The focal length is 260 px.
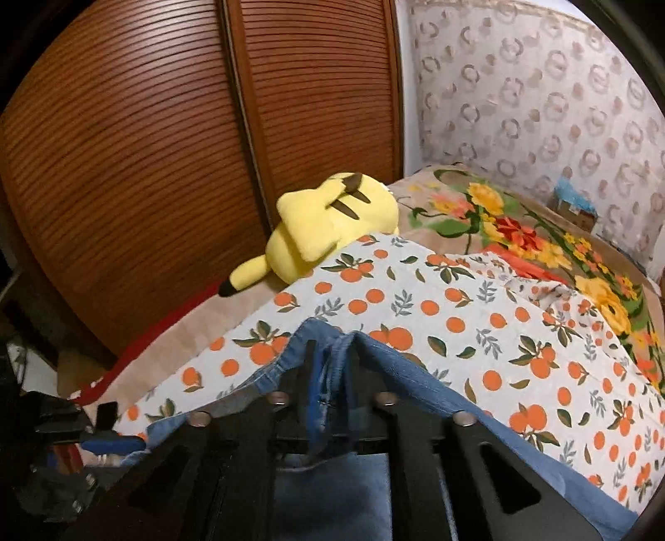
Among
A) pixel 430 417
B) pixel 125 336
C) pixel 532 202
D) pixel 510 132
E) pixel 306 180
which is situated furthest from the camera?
pixel 510 132

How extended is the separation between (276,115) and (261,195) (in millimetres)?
254

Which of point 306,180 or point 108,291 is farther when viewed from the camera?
point 306,180

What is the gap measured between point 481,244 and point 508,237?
152mm

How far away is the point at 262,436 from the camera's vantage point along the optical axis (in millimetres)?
63

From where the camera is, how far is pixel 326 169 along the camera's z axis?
0.84 metres

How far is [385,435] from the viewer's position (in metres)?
0.07

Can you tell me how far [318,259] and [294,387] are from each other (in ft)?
1.60

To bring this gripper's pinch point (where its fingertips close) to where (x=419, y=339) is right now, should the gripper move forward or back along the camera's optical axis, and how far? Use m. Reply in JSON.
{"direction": "forward", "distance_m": 0.124}

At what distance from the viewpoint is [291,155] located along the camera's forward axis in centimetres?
71.8

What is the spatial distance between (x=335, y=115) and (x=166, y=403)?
0.90m

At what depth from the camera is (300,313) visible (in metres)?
0.30

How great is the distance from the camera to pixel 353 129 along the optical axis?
835mm

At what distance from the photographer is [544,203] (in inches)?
51.05

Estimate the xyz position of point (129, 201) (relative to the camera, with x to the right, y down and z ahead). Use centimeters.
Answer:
(-49.2, -20.4, 47.2)

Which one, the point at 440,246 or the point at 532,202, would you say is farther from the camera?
the point at 532,202

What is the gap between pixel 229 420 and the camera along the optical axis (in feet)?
0.23

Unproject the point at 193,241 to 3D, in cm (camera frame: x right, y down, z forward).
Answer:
(-38.9, -12.2, 66.0)

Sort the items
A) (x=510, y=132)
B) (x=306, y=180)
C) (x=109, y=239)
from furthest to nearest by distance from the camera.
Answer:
(x=510, y=132) > (x=306, y=180) > (x=109, y=239)

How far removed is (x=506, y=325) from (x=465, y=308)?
57 millimetres

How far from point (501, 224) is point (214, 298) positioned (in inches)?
40.76

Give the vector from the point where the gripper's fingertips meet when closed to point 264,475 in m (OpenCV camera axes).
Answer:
(-0.017, 0.010, -0.080)

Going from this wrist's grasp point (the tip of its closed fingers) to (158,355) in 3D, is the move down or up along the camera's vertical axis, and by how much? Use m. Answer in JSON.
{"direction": "down", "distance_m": 0.137}

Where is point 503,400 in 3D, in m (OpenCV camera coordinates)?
(0.157, 0.105, 0.181)

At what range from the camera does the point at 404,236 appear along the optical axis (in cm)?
76.3

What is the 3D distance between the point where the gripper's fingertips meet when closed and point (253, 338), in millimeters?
181

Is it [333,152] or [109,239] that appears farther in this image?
[333,152]
